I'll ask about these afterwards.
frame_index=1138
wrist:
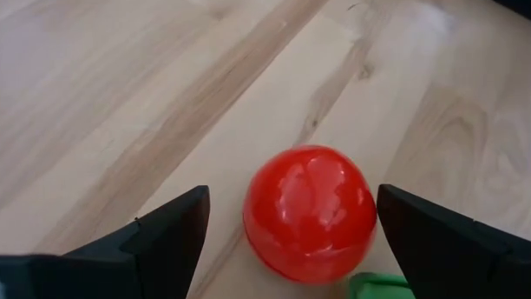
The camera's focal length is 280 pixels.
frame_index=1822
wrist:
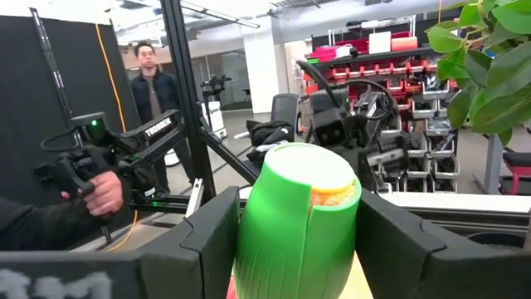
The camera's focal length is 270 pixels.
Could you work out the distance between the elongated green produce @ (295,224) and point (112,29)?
Estimated: 2.630 m.
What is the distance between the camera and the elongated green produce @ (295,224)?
Its depth is about 0.076 m.
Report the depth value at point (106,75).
I'd estimate 2.086 m.
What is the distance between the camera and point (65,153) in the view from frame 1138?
Its depth is about 0.131 m.
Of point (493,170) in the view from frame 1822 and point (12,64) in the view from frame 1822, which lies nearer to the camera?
Point (12,64) in the view from frame 1822, by the look of it.
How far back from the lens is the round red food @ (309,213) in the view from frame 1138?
Somewhere near 0.094 m.
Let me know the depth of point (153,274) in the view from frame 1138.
Around 0.064 m.
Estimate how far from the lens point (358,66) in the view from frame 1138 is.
Depth: 0.180 m.
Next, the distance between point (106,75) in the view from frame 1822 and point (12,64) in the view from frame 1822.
My estimate is 0.578 m.
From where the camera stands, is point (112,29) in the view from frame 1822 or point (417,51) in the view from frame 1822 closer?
That would be point (417,51) in the view from frame 1822.
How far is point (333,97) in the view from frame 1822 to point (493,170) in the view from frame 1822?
Roughly 2.441 m.
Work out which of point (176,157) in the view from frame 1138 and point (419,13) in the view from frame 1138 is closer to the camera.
Point (176,157) in the view from frame 1138, it seems.
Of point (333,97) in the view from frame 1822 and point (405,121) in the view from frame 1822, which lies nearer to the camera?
Point (333,97) in the view from frame 1822 is closer.
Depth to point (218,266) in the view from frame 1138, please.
It's about 0.120 m away.
